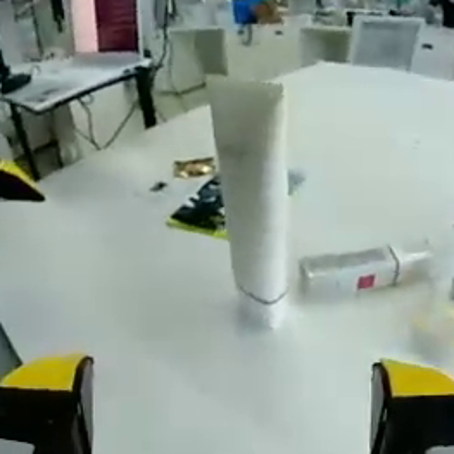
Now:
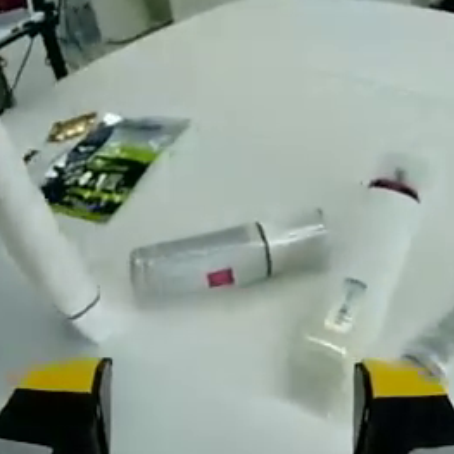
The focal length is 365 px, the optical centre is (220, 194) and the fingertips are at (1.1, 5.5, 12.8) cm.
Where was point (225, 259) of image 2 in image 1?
[371, 269]
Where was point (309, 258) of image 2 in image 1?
[422, 272]
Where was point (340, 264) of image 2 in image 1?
[441, 278]
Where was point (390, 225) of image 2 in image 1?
out of view
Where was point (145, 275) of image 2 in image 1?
[311, 278]
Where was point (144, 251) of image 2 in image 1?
[310, 260]
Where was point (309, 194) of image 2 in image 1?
[410, 232]
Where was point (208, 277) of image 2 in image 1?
[359, 281]
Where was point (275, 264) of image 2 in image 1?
[400, 276]
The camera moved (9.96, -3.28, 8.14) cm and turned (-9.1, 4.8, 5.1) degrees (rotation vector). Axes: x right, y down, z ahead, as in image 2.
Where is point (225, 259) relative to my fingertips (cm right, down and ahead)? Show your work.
In image 1: (371, 269)
Lens distortion: too large to triangulate
Depth ≈ 21.2 cm
Right of the camera = (x − centre x) × depth ÷ focal length = (225 − 220) × 21.2 ÷ 365 = 0.3 cm
Down from the camera = (y − centre y) × depth ÷ focal length = (259 − 194) × 21.2 ÷ 365 = 3.8 cm
From the fingertips = (right, down, depth) − fingertips = (0.3, 3.8, 21.2) − (1.1, 5.5, 12.8) = (-0.8, -1.7, 8.4) cm
Between the fingers? no
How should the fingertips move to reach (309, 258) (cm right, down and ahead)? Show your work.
In image 1: (422, 272)
Lens distortion: too large to triangulate
Depth ≈ 22.1 cm
Right of the camera ≈ 5.6 cm
Down from the camera ≈ 4.0 cm
From the fingertips = (right, down, depth) − fingertips = (5.6, 4.0, 22.1) − (1.1, 5.5, 12.8) = (4.5, -1.5, 9.3) cm
Between the fingers? no
